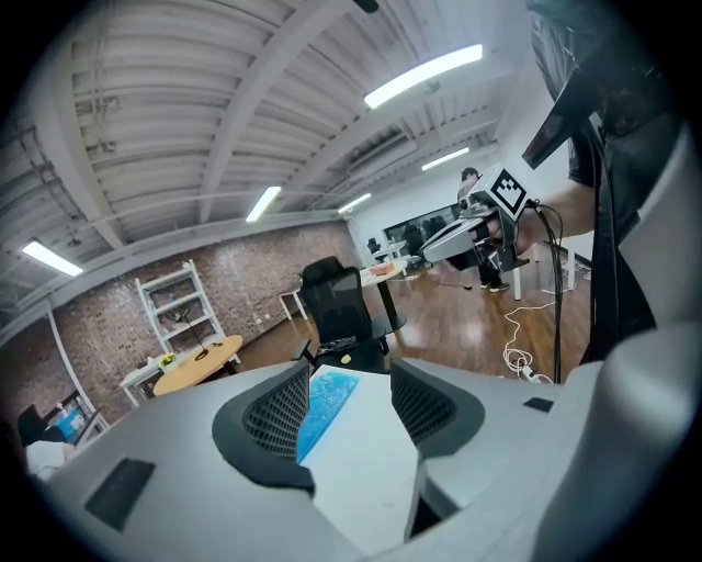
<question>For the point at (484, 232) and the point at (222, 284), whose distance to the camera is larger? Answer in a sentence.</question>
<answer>In this photo, of the point at (484, 232) and the point at (222, 284), the more distant one is the point at (222, 284).</answer>
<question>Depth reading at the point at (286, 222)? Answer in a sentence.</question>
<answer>The point at (286, 222) has a depth from the camera of 448 centimetres.</answer>
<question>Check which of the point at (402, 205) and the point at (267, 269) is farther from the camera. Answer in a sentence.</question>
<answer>Of the point at (402, 205) and the point at (267, 269), the more distant from the viewpoint is the point at (402, 205).</answer>
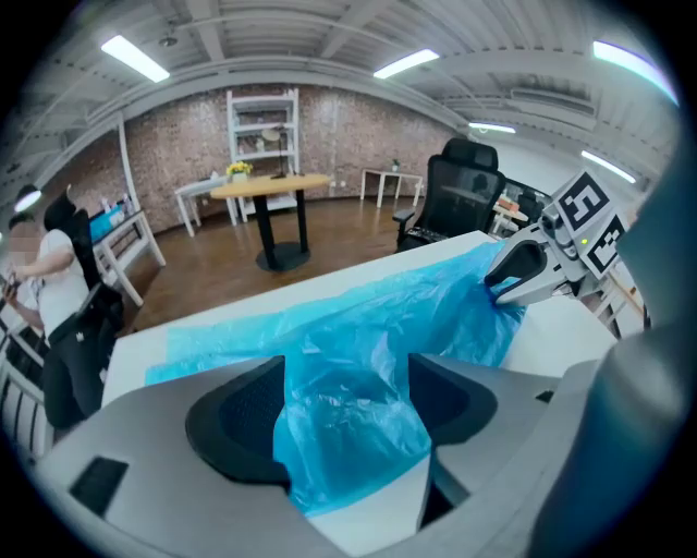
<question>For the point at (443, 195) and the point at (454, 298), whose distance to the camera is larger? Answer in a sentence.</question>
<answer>In this photo, of the point at (443, 195) and the point at (454, 298), the more distant one is the point at (443, 195).</answer>
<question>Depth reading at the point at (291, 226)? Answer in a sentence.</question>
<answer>The point at (291, 226) has a depth from the camera of 233 centimetres.</answer>
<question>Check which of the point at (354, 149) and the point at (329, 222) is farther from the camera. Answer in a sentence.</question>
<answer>Of the point at (354, 149) and the point at (329, 222), the more distant from the viewpoint is the point at (354, 149).</answer>
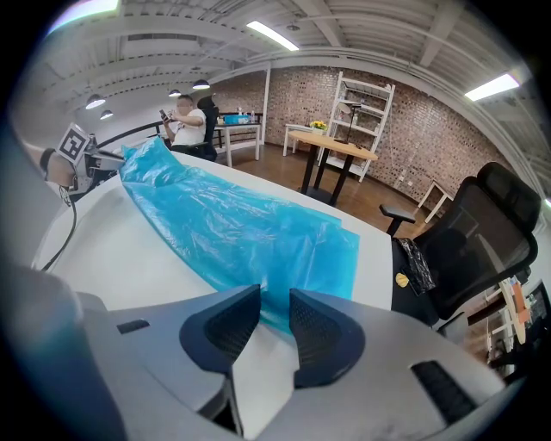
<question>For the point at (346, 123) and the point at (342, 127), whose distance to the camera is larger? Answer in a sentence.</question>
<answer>In this photo, of the point at (346, 123) and the point at (342, 127), the more distant one is the point at (342, 127).</answer>
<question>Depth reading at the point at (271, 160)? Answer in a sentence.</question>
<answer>The point at (271, 160) has a depth from the camera of 267 centimetres.</answer>
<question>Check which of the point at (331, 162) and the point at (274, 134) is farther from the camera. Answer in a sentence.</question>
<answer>Of the point at (331, 162) and the point at (274, 134), the more distant from the viewpoint is the point at (274, 134).</answer>
